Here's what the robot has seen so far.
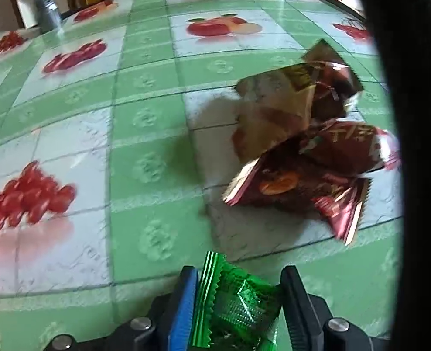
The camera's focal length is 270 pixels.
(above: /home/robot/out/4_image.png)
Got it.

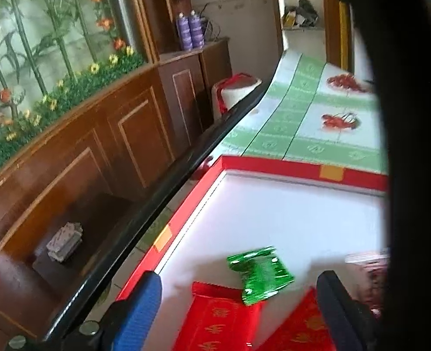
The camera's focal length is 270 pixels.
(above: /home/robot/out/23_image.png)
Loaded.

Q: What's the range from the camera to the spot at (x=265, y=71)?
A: approximately 62.9 in
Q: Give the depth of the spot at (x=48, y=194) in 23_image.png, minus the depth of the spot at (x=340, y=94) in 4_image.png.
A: 25.3 in
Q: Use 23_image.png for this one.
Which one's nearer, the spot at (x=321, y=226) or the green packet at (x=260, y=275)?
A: the green packet at (x=260, y=275)
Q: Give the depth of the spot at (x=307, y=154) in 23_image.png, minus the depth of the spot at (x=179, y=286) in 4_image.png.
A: 10.2 in
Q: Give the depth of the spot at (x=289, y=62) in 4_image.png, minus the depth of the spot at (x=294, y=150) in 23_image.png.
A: -5.1 in
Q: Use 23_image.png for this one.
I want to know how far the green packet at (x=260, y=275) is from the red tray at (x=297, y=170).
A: approximately 5.7 in
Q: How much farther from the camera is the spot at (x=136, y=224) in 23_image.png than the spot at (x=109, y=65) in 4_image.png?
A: 1.7 in
